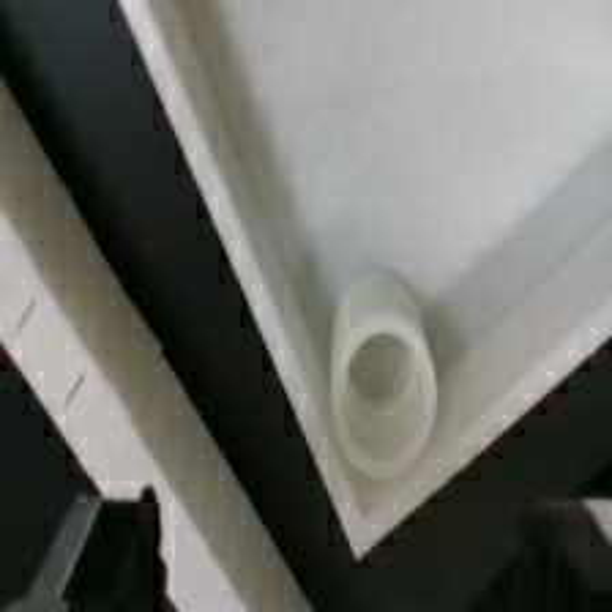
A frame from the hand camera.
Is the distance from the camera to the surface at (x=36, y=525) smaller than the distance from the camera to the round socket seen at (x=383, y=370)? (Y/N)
N
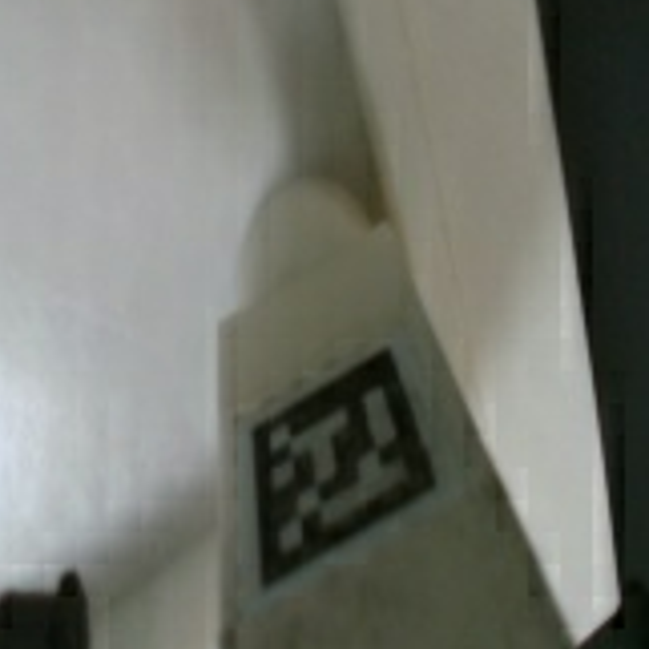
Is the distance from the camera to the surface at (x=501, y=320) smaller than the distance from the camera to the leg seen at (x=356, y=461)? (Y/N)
N
